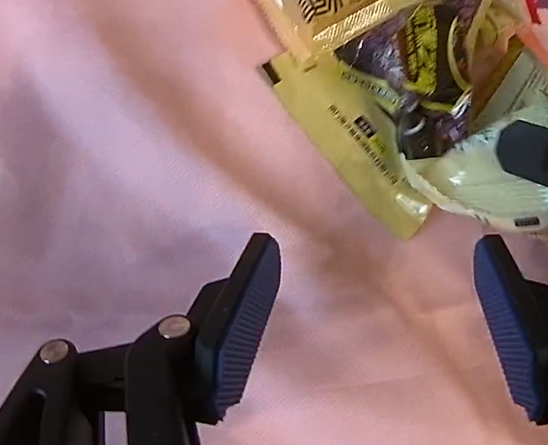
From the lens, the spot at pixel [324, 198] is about 0.16 m away.
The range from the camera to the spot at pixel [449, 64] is 0.14 m.
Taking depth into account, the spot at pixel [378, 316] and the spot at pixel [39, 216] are 0.12 m apart.
